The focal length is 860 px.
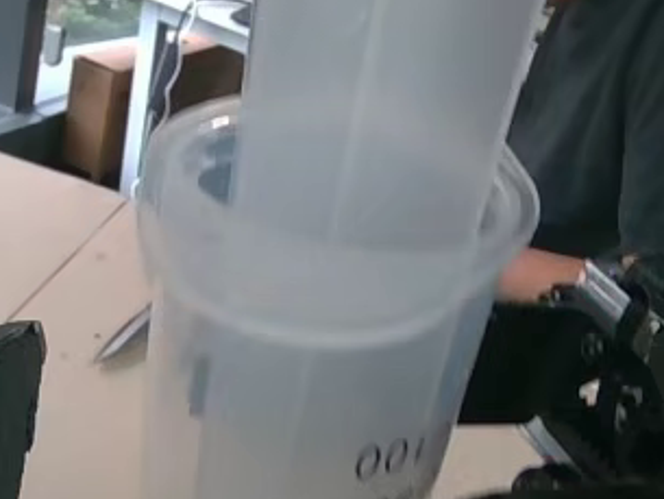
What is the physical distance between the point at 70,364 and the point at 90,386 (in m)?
0.017

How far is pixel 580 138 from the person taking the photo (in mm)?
872

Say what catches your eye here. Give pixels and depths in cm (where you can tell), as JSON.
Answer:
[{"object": "syringe", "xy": [321, 341]}, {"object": "dark shirt", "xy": [652, 62], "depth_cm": 82.8}]

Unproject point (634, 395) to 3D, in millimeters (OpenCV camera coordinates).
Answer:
(46, 23, 134)

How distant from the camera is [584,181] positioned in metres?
0.870

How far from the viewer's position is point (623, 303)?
133 mm

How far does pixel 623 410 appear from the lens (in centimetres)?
13.5

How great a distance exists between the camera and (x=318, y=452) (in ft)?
0.355

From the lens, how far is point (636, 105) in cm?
83.6

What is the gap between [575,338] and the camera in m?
0.147

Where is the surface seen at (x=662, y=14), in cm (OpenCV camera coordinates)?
(30.1, -21.3, 83.0)

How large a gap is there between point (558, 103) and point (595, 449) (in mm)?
792

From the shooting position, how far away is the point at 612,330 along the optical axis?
0.136 m
